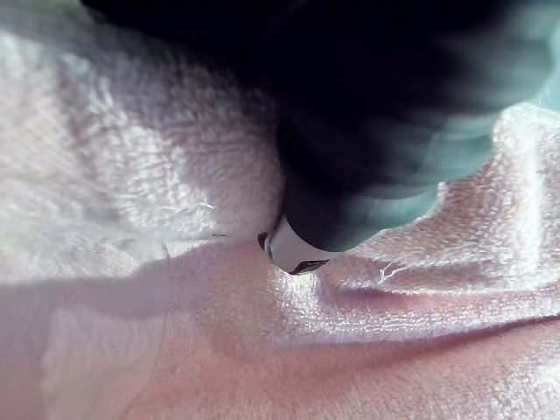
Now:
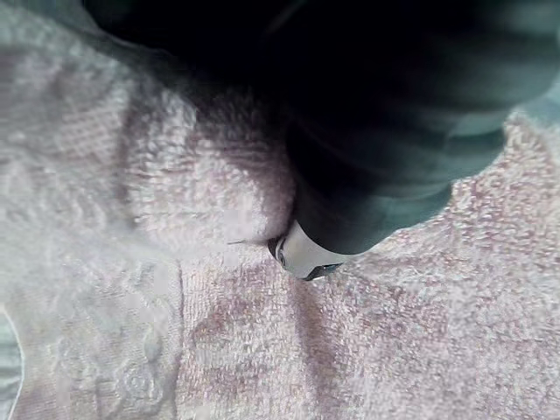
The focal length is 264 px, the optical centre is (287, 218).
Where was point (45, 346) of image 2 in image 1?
out of view
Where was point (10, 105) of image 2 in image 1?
out of view
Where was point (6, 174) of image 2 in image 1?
out of view
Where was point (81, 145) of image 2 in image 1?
moved
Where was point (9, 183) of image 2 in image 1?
out of view
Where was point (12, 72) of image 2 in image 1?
out of view
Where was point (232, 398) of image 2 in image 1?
out of view
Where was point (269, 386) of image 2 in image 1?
out of view
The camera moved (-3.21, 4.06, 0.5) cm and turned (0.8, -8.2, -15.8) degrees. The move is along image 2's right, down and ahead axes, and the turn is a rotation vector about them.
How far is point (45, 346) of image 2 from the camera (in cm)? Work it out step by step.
Match in image 1: out of view, so can't triangulate
Depth by eye ≈ 13.8 cm
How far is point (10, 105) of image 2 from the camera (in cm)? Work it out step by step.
Match in image 1: out of view, so can't triangulate
Depth by eye ≈ 6.4 cm
